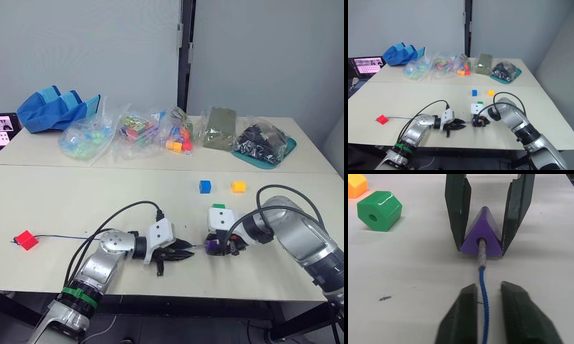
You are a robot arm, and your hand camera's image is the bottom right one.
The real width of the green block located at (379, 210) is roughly 4.0cm.
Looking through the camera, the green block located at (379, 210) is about 14.5cm away.
